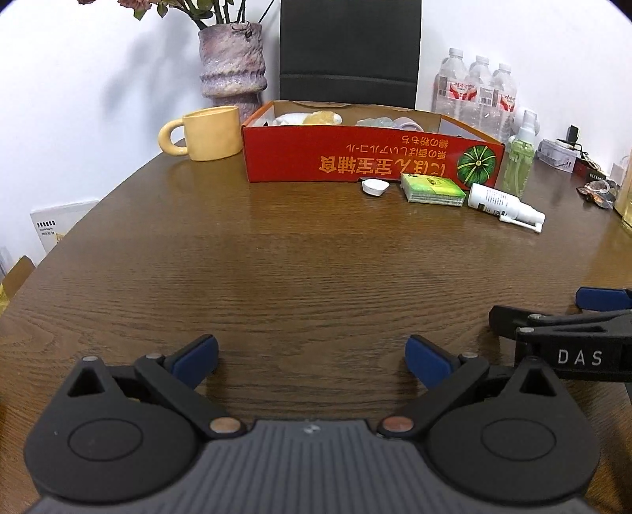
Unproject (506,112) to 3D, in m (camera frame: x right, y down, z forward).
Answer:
(0.442, -0.352, 0.501)

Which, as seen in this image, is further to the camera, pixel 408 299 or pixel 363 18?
pixel 363 18

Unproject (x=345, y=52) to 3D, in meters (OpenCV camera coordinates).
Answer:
(0.056, -0.371, 0.411)

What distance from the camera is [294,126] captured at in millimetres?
289

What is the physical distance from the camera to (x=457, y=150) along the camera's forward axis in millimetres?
301

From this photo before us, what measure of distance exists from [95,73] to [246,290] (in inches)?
30.52

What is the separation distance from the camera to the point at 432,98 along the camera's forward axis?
55.2 cm

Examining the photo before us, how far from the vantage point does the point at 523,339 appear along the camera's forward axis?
9.8 cm

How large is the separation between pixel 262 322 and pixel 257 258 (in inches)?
2.48

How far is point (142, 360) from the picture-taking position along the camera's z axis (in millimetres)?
86

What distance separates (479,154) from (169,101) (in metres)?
0.645

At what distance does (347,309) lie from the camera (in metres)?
0.178

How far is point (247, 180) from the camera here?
0.342 m

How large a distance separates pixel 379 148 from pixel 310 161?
7.9cm

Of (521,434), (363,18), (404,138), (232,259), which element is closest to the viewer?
(521,434)

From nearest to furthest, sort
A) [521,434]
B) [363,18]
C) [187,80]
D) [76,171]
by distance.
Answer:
1. [521,434]
2. [363,18]
3. [187,80]
4. [76,171]

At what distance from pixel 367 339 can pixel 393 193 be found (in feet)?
0.681

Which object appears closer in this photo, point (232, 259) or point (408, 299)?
point (408, 299)

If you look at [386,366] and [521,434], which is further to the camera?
[386,366]

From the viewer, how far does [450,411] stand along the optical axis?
61 mm

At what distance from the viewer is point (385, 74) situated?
431 millimetres

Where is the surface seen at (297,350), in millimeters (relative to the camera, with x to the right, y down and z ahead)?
(-9, 45, 154)

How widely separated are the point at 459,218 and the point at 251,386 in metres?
0.253
